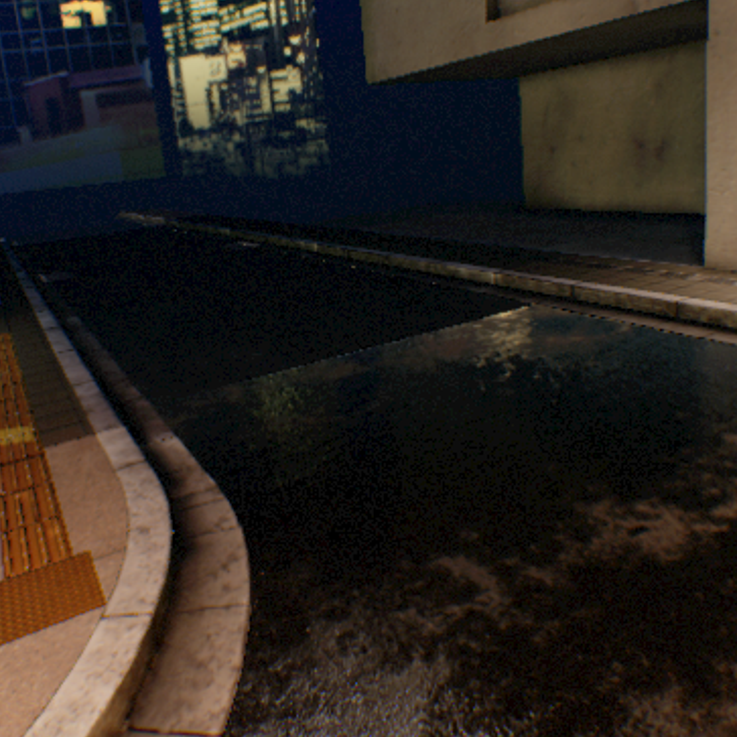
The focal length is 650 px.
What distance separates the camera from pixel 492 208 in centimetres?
1753

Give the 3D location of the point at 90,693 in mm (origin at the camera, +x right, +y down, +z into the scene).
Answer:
(-1066, 1206, 2586)

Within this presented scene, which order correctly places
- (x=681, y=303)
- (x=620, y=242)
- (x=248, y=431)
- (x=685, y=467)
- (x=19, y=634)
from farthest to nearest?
1. (x=620, y=242)
2. (x=681, y=303)
3. (x=248, y=431)
4. (x=685, y=467)
5. (x=19, y=634)

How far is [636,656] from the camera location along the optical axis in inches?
115

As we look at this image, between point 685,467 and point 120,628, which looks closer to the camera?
point 120,628

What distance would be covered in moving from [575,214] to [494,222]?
1838mm

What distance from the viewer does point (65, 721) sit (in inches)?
97.3

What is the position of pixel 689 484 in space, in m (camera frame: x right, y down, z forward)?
(1.87, 0.64, 4.13)

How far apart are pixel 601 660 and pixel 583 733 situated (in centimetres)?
38

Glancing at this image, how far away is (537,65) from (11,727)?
14.2 meters

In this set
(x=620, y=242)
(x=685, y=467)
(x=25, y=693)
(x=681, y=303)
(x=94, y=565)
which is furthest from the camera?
(x=620, y=242)

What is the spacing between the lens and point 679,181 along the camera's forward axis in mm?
13169

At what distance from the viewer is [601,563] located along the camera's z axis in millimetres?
3489

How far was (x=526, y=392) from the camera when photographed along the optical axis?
5.62 m

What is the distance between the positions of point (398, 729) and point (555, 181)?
15.0m

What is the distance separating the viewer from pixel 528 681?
2833mm

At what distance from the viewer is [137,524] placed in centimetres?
367

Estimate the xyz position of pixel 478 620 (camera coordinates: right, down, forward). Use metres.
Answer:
(0.48, 1.10, 3.16)

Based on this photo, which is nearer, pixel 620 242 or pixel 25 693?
pixel 25 693

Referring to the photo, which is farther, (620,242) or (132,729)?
(620,242)

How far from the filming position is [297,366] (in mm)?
6734

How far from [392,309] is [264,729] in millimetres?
6413

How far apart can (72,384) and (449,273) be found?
6057mm
